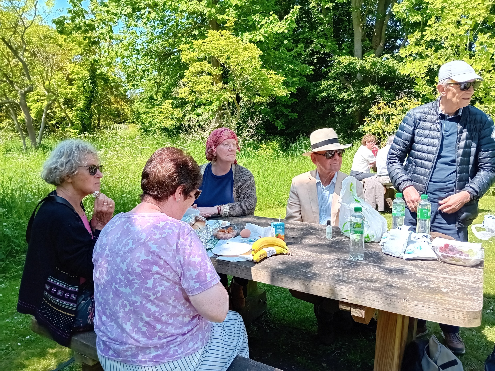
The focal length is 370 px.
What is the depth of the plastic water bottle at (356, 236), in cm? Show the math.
Opposite edges: (357, 206), (356, 260)
True size ≈ 31.5 cm
Size in the image = √((357 − 356)² + (260 − 206)²) = 54 px
Distance = focal length × true size ÷ size in the image = 370 × 31.5 ÷ 54 = 215.8 cm
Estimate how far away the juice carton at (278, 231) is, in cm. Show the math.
Opposite edges: (282, 222), (282, 240)
True size ≈ 12.4 cm
Size in the image = 240 − 222 = 18 px
Distance = focal length × true size ÷ size in the image = 370 × 12.4 ÷ 18 = 254.9 cm
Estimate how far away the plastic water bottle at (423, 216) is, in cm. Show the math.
Opposite edges: (424, 194), (423, 232)
True size ≈ 25.7 cm
Size in the image = √((424 − 423)² + (232 − 194)²) = 38 px
Distance = focal length × true size ÷ size in the image = 370 × 25.7 ÷ 38 = 250.2 cm
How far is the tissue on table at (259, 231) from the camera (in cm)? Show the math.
Opposite edges: (244, 228), (274, 233)
True size ≈ 21.8 cm
Size in the image = √((274 − 244)² + (233 − 228)²) = 30 px
Distance = focal length × true size ÷ size in the image = 370 × 21.8 ÷ 30 = 268.9 cm
